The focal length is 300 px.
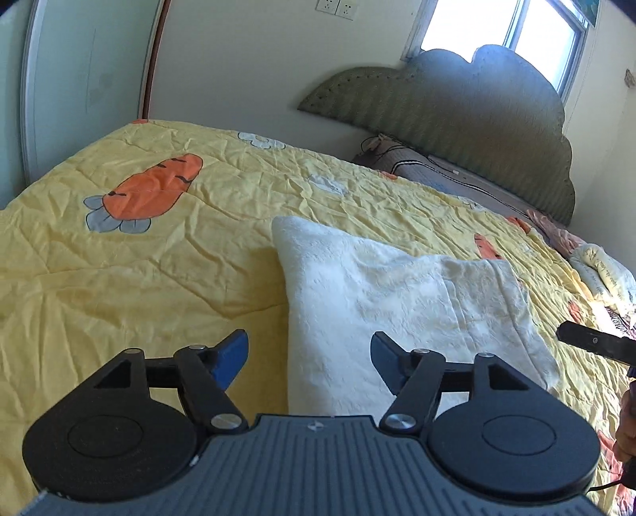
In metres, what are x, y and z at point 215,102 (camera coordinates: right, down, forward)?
(-0.456, -0.760, 1.165)

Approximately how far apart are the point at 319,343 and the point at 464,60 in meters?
1.527

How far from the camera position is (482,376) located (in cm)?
7.4

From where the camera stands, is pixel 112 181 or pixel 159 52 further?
pixel 159 52

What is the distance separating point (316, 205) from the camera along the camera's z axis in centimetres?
42.9

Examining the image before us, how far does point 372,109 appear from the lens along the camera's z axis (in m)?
1.207

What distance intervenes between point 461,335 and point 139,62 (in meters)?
1.449

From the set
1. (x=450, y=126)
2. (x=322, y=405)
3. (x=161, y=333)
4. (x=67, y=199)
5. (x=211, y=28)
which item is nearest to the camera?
(x=322, y=405)

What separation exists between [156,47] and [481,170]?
178.5cm

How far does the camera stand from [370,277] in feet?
0.892

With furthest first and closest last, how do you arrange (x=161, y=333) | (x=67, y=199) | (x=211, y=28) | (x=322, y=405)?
(x=211, y=28)
(x=67, y=199)
(x=161, y=333)
(x=322, y=405)

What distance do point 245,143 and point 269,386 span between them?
1.636 ft

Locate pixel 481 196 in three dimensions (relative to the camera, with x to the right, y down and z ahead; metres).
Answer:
(0.677, -0.283, 1.040)

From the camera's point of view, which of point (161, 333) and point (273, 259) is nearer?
point (161, 333)

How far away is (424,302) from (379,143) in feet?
3.694

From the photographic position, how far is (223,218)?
329 mm

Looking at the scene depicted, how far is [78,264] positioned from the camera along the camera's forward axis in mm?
203

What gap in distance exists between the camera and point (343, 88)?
45.09 inches

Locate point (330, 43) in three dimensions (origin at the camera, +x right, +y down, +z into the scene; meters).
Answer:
(0.071, -0.981, 1.035)

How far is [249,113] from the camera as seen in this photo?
1.216 m

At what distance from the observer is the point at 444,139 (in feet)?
4.282

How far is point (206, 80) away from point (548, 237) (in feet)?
5.806

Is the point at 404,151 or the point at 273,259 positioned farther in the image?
the point at 404,151
